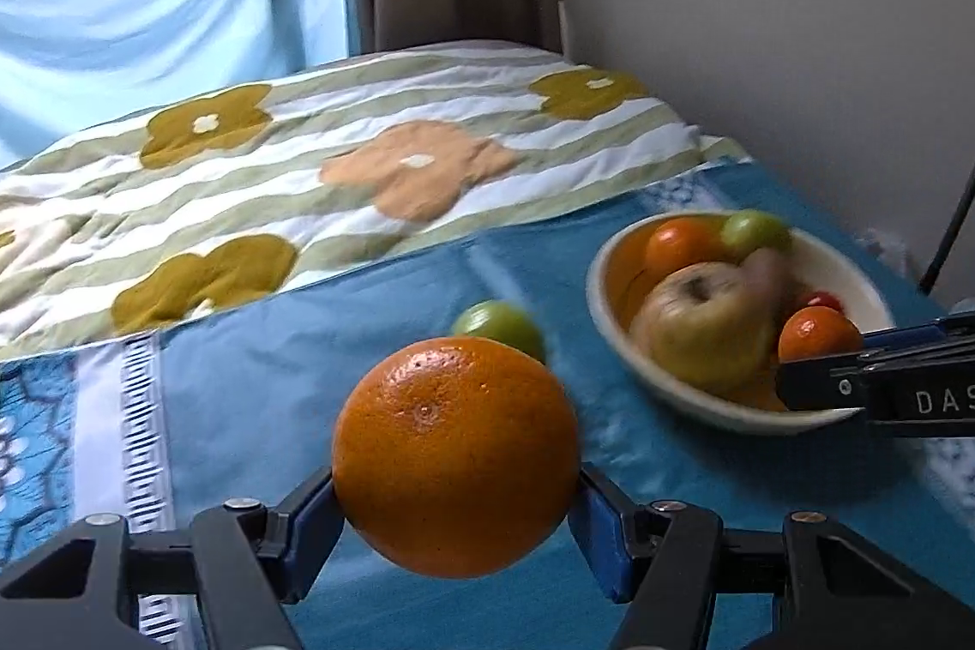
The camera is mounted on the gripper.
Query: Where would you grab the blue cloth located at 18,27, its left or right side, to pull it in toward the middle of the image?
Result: right
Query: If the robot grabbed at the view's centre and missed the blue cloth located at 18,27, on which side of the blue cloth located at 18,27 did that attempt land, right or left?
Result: right
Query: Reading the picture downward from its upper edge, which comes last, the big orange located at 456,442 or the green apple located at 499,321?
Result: the big orange
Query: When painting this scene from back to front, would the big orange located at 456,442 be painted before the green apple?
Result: no
